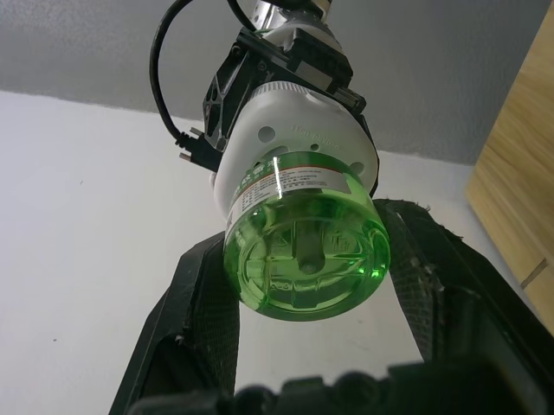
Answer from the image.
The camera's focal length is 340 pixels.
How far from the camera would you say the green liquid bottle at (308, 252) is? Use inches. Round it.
Approximately 3in.

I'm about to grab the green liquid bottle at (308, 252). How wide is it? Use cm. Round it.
Approximately 4cm.

